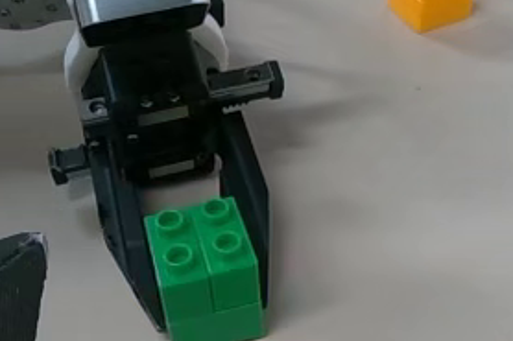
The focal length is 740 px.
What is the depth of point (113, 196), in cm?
26.8
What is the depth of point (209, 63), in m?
0.288
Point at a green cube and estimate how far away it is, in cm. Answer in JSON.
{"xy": [242, 323], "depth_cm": 23.8}
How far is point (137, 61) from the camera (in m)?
0.272
